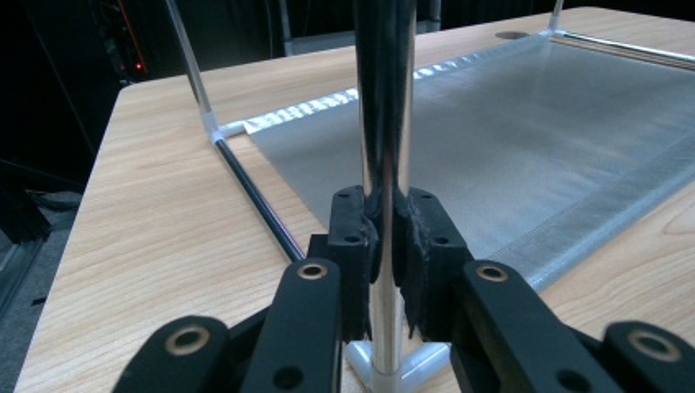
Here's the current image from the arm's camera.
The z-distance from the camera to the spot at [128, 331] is 17.0 centimeters.
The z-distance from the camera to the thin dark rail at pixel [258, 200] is 24.2 centimeters.
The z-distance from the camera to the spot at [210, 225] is 22.9 centimeters.
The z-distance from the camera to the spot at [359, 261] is 7.8 centimeters.
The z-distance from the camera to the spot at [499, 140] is 29.0 centimeters.
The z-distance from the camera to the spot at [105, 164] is 30.2 centimeters.
